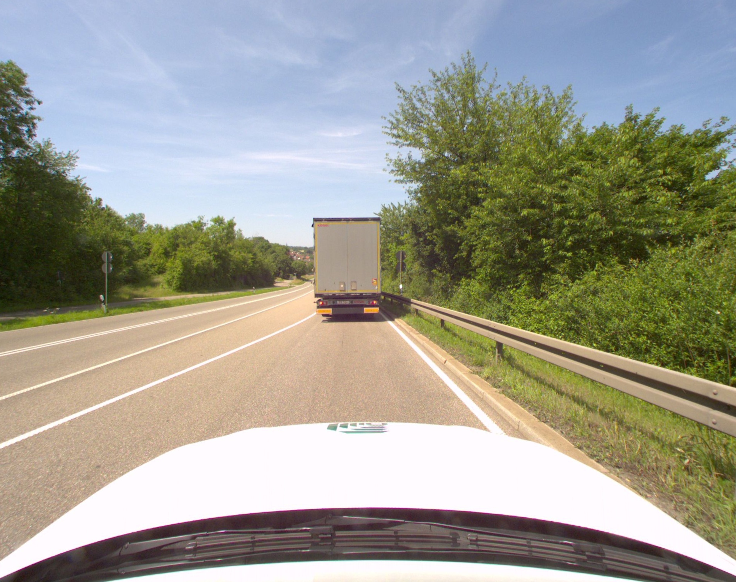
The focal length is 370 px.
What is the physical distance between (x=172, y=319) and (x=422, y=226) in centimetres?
1397

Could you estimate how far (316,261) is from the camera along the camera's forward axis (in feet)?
45.9

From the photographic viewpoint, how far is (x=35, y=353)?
8.25 m

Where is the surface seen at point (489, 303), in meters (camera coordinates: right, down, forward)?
(4.12, 0.41, 12.95)

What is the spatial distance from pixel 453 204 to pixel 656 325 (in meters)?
10.6

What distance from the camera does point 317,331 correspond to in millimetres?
11699

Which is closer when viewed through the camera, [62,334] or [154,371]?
[154,371]

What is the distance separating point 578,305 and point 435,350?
3.15m

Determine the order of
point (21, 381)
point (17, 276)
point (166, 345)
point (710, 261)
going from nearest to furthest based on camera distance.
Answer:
point (21, 381) < point (710, 261) < point (166, 345) < point (17, 276)

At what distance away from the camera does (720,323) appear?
517 cm

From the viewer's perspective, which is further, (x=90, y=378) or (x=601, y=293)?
(x=601, y=293)

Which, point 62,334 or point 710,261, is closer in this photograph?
point 710,261

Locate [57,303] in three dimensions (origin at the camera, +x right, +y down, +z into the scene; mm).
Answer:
(-21375, 844, 24757)

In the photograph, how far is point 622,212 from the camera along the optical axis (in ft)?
28.9

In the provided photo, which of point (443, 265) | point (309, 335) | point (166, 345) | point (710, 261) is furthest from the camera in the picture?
point (443, 265)

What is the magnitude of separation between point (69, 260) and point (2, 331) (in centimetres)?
2532

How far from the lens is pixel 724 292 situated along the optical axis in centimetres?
563

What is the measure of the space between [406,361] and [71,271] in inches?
1320

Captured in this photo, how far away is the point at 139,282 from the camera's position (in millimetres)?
52303

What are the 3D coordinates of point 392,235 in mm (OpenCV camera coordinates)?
(2345, -5451, 36594)

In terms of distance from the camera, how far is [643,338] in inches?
266

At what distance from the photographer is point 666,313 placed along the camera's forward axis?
598 cm

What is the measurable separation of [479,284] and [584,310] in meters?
7.46
